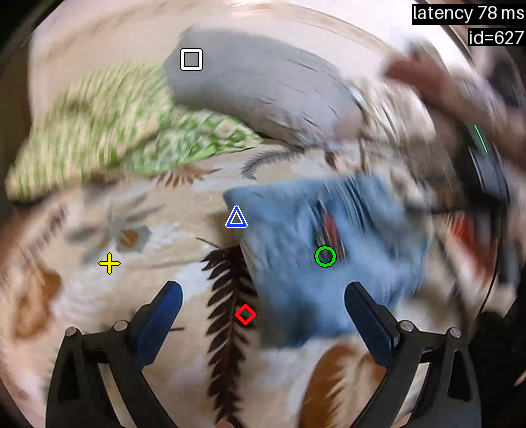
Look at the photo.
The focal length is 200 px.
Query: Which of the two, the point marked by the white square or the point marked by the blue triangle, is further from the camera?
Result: The point marked by the white square.
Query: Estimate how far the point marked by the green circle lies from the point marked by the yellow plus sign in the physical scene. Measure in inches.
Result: 9.7 inches.
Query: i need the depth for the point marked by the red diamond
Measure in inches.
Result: 7.4 inches.
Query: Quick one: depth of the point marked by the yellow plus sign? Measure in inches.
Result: 7.6 inches.
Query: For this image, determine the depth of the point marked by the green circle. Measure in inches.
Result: 6.5 inches.
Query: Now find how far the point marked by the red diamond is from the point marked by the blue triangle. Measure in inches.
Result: 4.0 inches.
